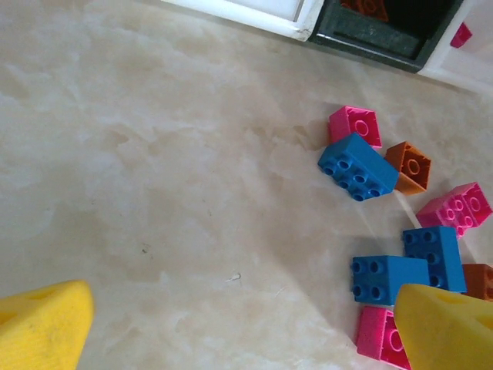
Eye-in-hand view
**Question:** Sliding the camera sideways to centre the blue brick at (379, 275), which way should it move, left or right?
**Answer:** right

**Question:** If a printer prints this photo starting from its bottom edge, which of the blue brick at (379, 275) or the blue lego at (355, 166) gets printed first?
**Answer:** the blue brick

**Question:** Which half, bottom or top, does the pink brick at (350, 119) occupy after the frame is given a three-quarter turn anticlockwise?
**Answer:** bottom

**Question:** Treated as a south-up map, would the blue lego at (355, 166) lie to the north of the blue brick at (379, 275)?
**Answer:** no

